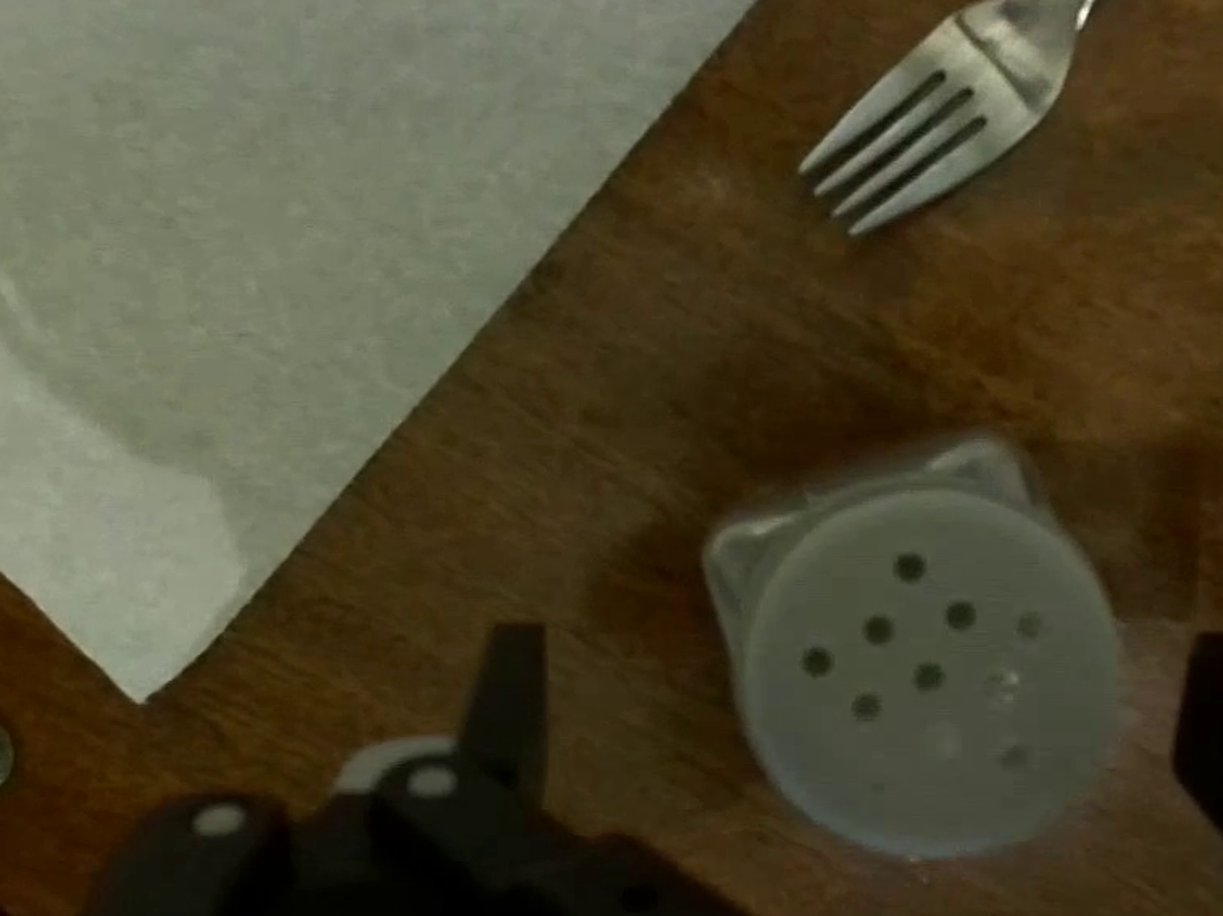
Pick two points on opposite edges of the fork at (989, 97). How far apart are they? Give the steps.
Real size ≈ 2.5 cm
Edge pixels: (930, 32), (1025, 137)
Size in pixels = √((1025 − 930)² + (137 − 32)²) = 142 px
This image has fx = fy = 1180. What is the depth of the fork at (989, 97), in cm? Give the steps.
Depth = focal length × real size ÷ size in pixels = 1180 × 2.5 ÷ 142 = 20.8 cm
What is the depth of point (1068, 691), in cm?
13.5
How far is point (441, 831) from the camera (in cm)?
10.7
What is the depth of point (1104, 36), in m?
0.21
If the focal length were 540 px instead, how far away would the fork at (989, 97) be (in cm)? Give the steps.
Depth = focal length × real size ÷ size in pixels = 540 × 2.5 ÷ 142 = 9.5 cm
